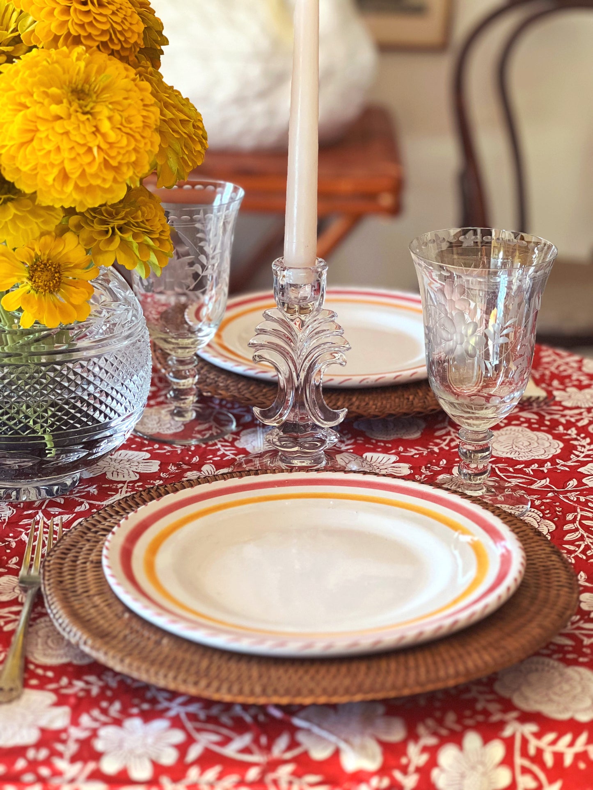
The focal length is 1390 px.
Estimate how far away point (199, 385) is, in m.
1.177
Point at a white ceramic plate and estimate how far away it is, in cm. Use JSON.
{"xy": [312, 564], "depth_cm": 88.4}
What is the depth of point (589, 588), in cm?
90.6
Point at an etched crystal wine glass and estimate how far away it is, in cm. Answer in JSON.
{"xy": [481, 336], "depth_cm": 97.2}
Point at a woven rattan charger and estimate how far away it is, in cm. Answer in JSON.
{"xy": [296, 677], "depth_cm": 76.3}
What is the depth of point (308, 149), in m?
1.010
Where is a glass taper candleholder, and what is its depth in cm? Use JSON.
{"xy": [299, 370], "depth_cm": 106.3}
